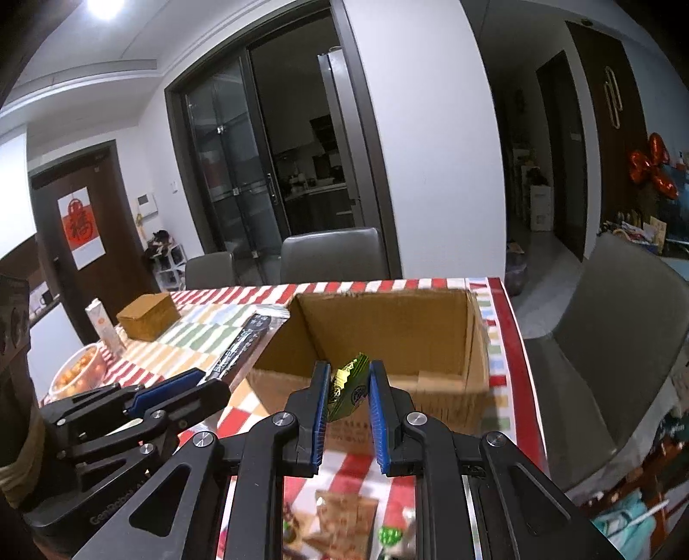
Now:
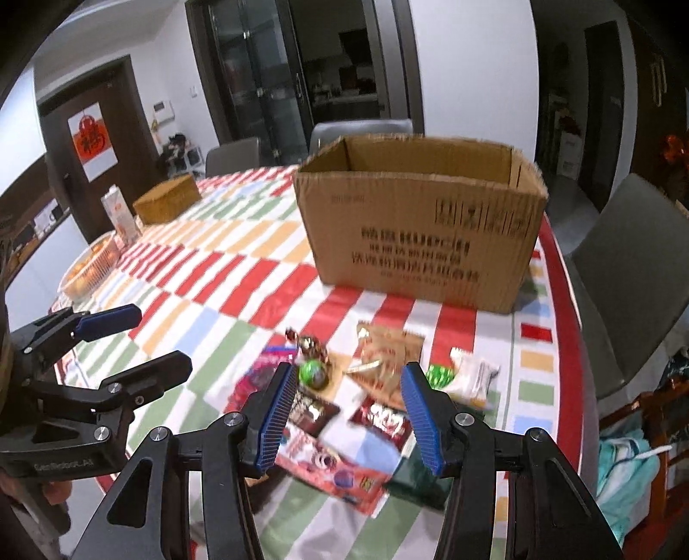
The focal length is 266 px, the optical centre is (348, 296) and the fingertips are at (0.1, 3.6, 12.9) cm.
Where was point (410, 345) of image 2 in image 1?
[364, 508]
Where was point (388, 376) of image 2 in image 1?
[339, 542]
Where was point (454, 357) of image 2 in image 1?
[406, 516]
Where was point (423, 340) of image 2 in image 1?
[377, 502]
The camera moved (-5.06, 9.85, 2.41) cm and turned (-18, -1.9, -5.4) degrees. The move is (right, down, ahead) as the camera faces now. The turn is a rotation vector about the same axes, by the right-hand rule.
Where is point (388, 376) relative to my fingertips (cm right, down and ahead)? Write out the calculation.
Match in image 1: (339, 542)
Lens distortion: too large to triangulate
Depth by eye ≈ 20.4 cm
Right of the camera ≈ 3.2 cm
Down from the camera ≈ 6.3 cm
From the fingertips = (right, down, depth) - fingertips = (3.2, 6.3, 20.4) - (0.1, 3.6, 12.9) = (3.1, 2.7, 7.5) cm
Between the fingers? no
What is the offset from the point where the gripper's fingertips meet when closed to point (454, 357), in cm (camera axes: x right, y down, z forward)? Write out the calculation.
Match in image 1: (406, 516)
Lens distortion: significant, but it mostly cancels in the depth
With the camera's turn undone = (406, 516) rotated by (18, 1.9, 5.4) degrees = (390, 406)
Parallax in x = 390 - 454 = -64 px
Pixels from centre = 390 - 348 = 42 px
Depth = (focal length · move right - pixels from centre · move ahead) / parallax = (266 · (-5.06) - 42 · 2.41) / (-64) = (-1345.96 - 101.22) / (-64) = -1447.18 / (-64) = 22.6 cm
Right of the camera ≈ 9.7 cm
Down from the camera ≈ 5.6 cm
From the fingertips = (right, down, depth) - fingertips = (9.7, 5.6, 22.6) - (0.1, 3.6, 12.9) = (9.6, 2.0, 9.7) cm
Between the fingers? no
